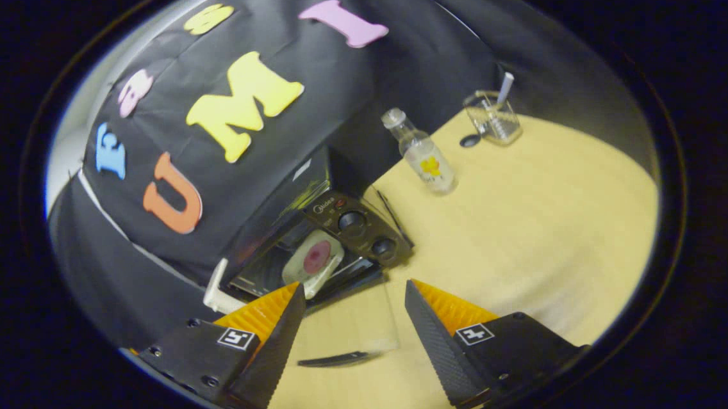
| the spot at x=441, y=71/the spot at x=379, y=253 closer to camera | The spot at x=379, y=253. |
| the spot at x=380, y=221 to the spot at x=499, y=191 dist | 0.21 m. |
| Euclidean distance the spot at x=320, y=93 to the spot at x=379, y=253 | 0.54 m. |
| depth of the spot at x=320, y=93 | 0.52 m. |
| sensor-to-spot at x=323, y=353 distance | 0.26 m. |
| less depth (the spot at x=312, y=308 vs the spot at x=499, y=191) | The spot at x=499, y=191. |
